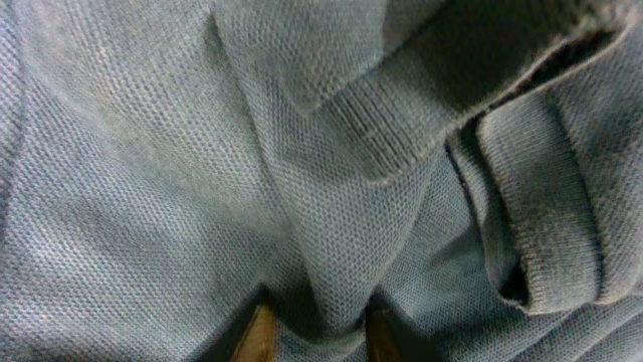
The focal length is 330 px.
Could you tell me the side and height adjustment to line the gripper up with the garment at x=329, y=154?
(A) right: 0.002 meters; up: 0.046 meters
(B) right: 0.002 meters; down: 0.046 meters
Answer: A
